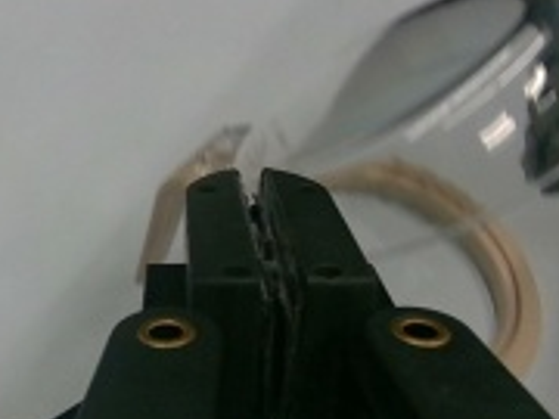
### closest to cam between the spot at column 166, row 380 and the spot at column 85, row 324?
The spot at column 166, row 380.

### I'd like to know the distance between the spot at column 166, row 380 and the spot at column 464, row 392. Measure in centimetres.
I'd say 2.9 cm.

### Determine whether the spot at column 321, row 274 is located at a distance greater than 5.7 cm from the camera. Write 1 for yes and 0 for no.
1

